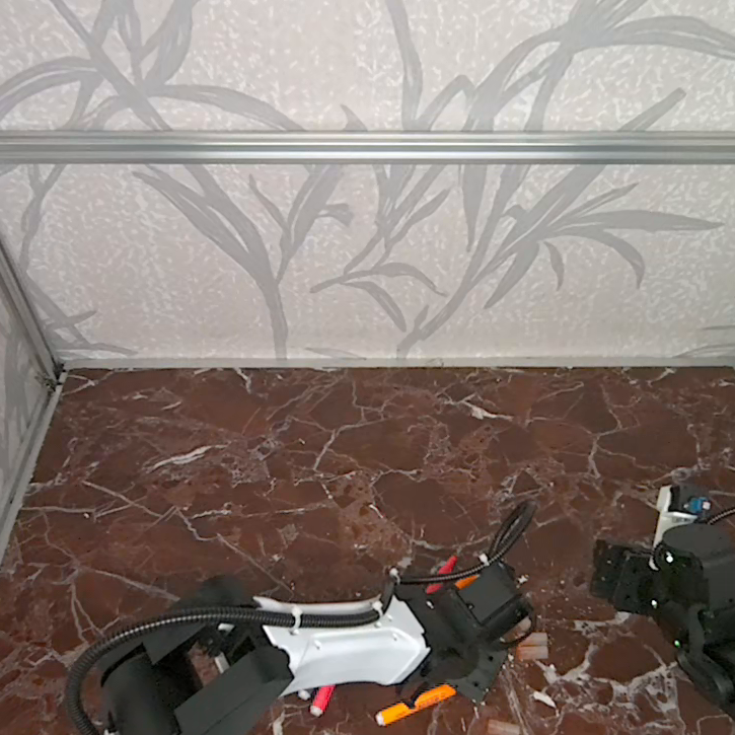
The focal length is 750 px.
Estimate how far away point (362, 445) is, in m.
1.135
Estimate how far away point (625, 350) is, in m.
1.277
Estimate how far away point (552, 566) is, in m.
1.001
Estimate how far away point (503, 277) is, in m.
1.163
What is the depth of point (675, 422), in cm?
117.0
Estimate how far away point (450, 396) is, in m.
1.200
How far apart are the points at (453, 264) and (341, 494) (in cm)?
39.0
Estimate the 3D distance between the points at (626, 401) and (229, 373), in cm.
64.5
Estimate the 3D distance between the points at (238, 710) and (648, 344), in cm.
102.0
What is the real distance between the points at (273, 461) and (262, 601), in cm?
59.1
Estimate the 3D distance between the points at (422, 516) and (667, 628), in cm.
40.8
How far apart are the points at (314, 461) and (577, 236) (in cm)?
51.3
